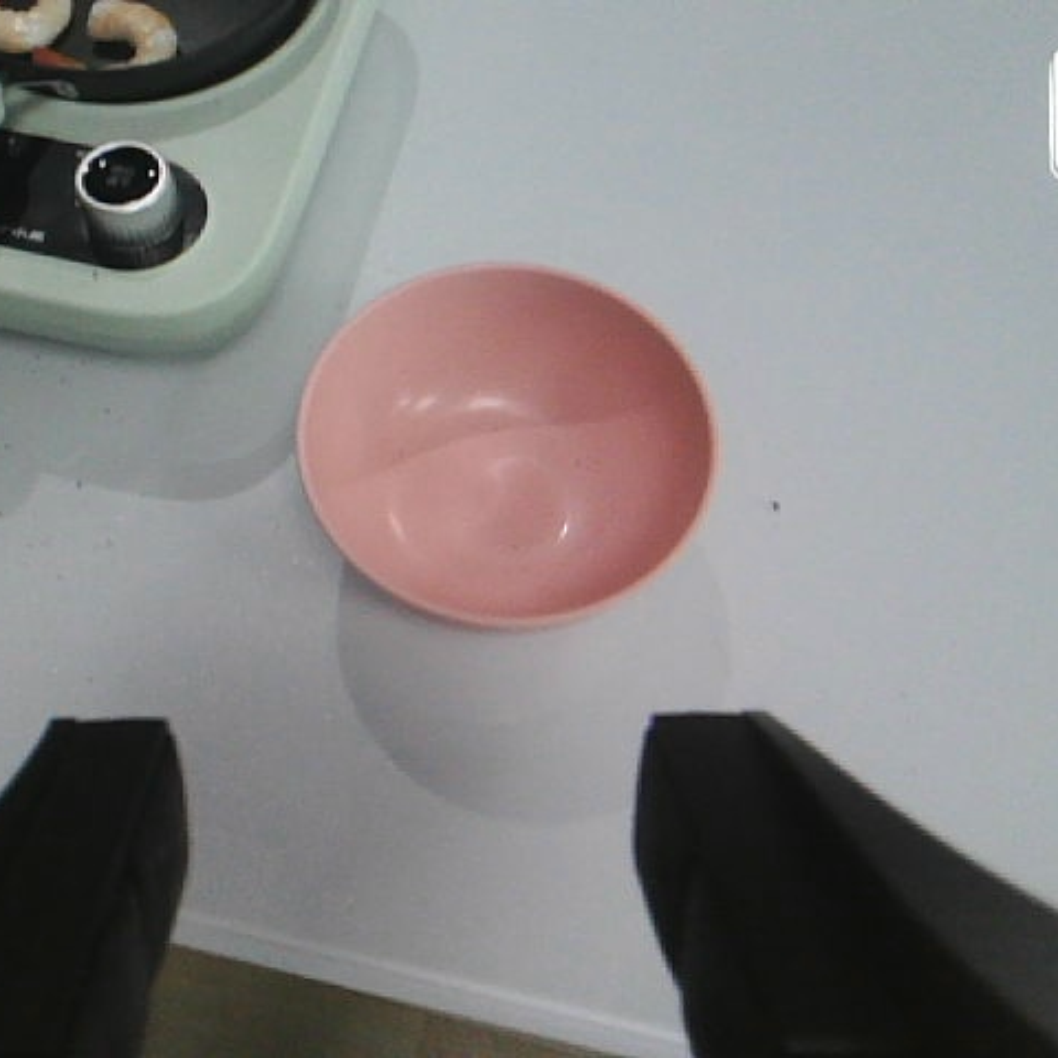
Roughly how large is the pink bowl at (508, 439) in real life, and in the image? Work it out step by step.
Physical size ≈ 12.8 cm
Edges: (345, 550), (666, 336)
Apparent size = sqrt((666 - 345)^2 + (550 - 336)^2) = 386 px
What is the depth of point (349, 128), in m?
0.480
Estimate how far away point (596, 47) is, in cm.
50.0
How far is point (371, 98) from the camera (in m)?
0.487
